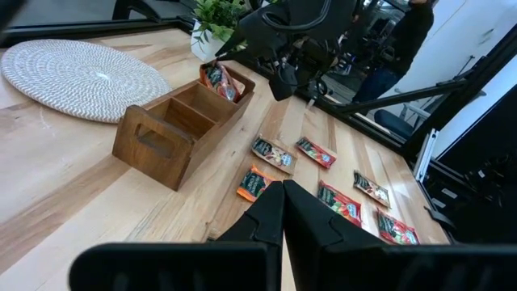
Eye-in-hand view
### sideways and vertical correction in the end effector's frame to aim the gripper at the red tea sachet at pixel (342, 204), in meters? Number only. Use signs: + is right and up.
[0.112, -0.159]

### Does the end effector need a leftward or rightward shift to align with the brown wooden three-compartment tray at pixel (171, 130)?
left

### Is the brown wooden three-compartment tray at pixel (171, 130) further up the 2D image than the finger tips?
yes

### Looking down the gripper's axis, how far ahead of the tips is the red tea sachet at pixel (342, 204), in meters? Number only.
0.245

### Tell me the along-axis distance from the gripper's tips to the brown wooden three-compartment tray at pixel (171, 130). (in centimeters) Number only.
13.6

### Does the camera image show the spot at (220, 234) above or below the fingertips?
below

